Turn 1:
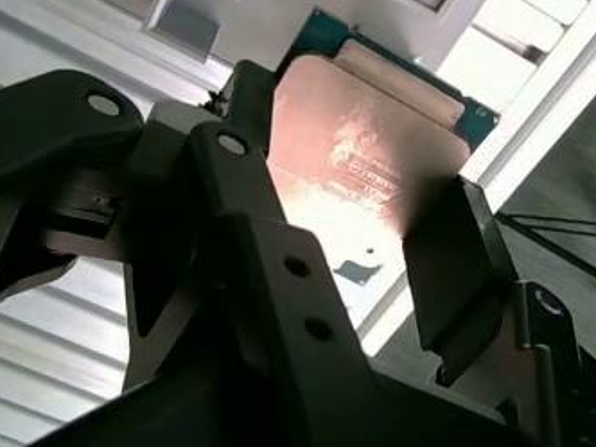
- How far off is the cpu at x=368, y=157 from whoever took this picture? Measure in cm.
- About 14.6 centimeters
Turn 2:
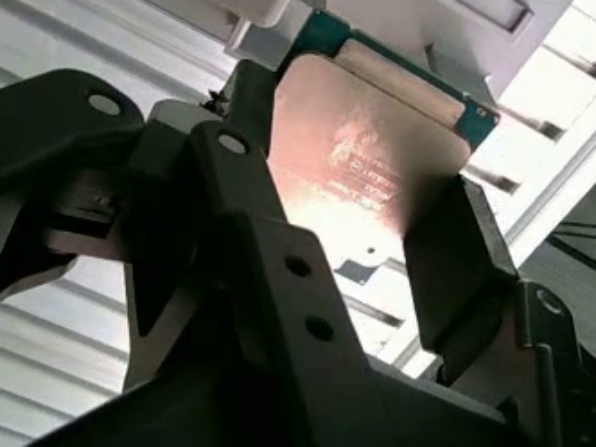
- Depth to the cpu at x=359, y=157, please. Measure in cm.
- About 14.6 centimeters
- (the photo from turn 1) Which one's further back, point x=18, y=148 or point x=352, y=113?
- Point x=352, y=113
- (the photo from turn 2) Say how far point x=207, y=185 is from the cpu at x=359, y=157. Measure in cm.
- About 5.5 centimeters
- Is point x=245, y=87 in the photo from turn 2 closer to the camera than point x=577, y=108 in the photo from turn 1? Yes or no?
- Yes
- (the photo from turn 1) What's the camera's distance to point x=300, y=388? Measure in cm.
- About 6.9 centimeters
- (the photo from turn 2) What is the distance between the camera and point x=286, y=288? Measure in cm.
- About 8.1 centimeters
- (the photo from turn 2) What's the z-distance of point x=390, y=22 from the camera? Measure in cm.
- About 34.8 centimeters
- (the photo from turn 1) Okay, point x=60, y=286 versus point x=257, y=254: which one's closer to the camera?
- Point x=257, y=254
